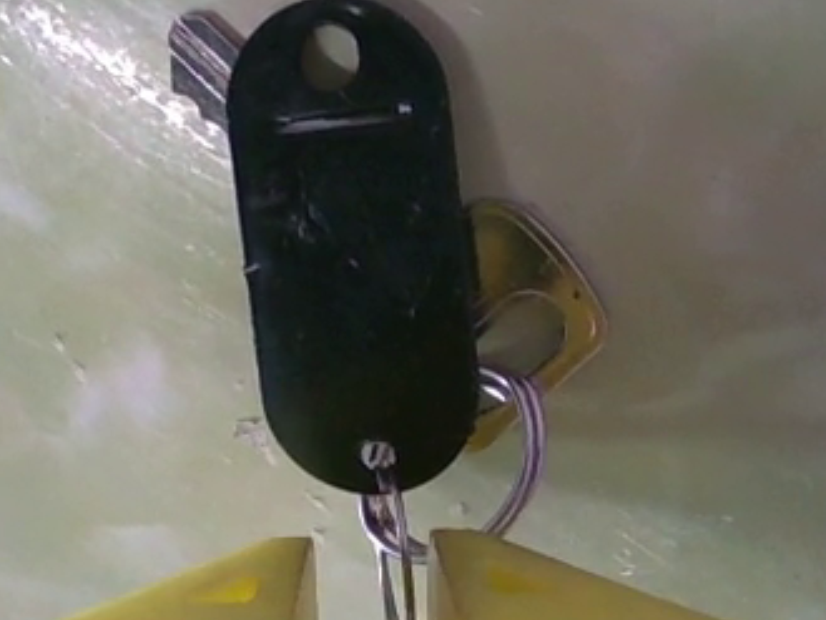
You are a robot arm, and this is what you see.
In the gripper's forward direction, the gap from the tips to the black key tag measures 0.015 m.
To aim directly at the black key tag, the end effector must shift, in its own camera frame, up.
